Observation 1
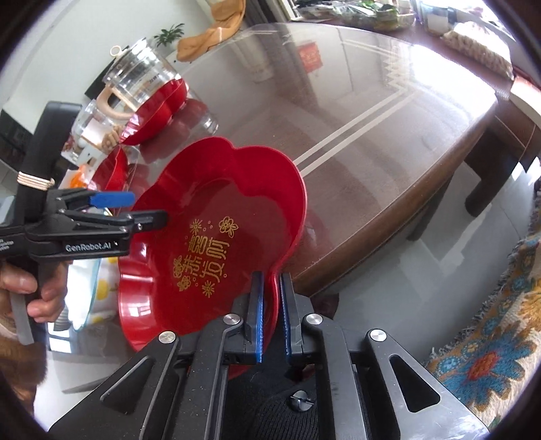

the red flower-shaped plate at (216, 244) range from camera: 0.161 m
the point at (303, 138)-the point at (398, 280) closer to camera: The point at (303, 138)
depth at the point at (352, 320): 0.518 m
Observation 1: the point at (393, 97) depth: 0.148 m
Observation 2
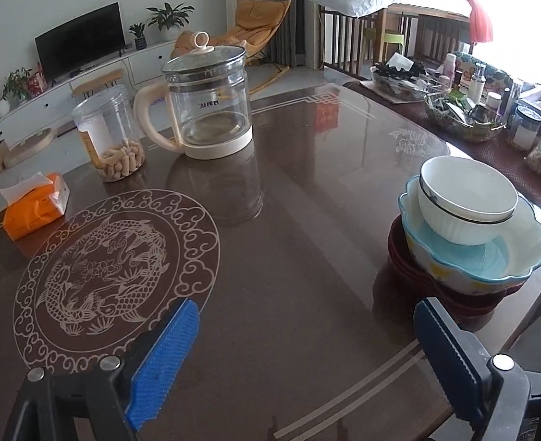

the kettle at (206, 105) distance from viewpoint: 0.467 m
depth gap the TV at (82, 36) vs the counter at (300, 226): 1.511 m
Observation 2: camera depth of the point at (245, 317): 0.303 m
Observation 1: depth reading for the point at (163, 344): 0.061 m
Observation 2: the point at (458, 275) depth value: 0.213 m
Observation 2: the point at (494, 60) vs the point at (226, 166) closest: The point at (226, 166)
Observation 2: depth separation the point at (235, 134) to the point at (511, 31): 1.158 m
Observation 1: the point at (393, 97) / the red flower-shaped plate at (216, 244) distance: 0.213 m
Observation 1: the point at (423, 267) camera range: 0.481 m
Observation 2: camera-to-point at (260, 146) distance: 0.538 m
